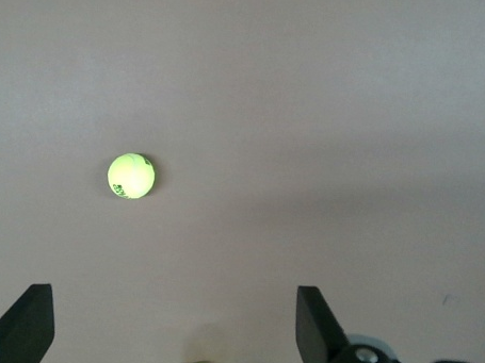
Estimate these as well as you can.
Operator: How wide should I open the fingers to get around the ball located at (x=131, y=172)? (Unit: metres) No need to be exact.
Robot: I'd say 0.07 metres.
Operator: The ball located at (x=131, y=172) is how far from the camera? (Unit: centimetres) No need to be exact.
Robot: Somewhere near 60 centimetres.
